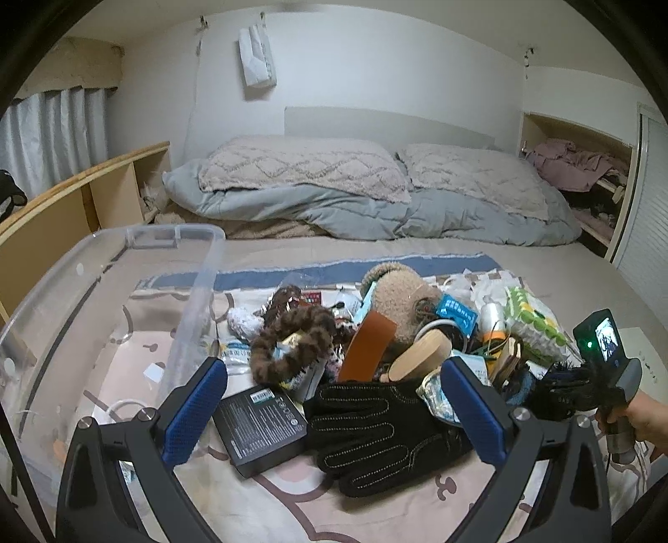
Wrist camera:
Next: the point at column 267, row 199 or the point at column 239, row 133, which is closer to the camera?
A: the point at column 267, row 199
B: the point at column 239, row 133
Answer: A
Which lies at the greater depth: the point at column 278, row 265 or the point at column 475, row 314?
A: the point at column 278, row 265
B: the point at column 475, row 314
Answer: A
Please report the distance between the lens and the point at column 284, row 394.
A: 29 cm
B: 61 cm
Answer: A
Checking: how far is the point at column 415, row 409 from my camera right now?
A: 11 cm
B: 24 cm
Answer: B
